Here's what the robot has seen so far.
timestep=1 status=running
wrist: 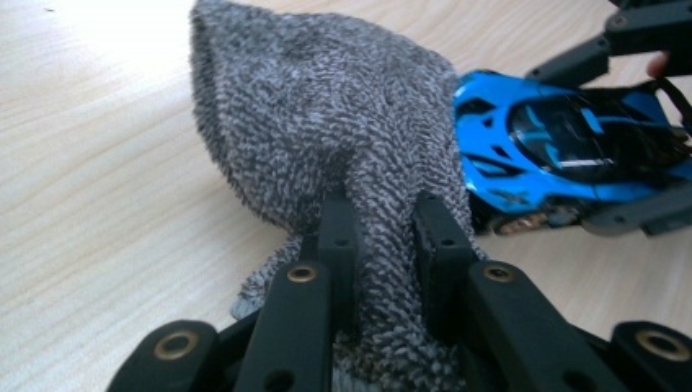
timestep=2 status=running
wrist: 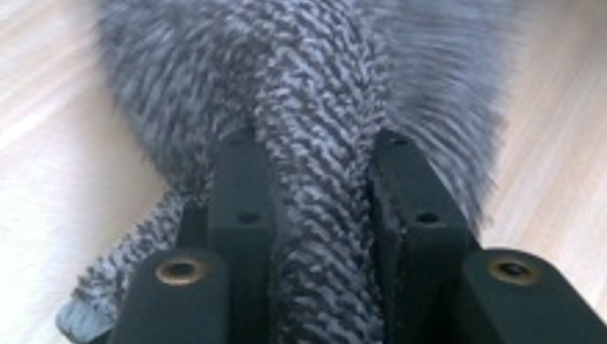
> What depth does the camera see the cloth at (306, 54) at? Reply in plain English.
Its depth is about 3.5 in.
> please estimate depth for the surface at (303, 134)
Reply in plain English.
Its depth is about 3.3 in.
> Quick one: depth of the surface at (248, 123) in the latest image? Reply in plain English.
I'd estimate 3.5 in.
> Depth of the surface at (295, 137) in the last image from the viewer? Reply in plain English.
3.3 in or so.
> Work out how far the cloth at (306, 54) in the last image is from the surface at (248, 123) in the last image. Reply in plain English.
Best guess: 0.5 in.
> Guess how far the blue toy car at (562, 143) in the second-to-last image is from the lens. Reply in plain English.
Approximately 5.6 in.
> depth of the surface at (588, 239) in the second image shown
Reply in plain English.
Looks like 8.0 in.
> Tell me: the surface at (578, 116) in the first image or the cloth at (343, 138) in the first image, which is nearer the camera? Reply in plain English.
The nearer one is the cloth at (343, 138) in the first image.
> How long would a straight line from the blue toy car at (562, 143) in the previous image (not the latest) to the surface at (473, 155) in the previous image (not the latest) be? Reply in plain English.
Looks like 1.9 in.
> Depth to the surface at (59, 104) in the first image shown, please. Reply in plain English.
Somewhere near 6.8 in.
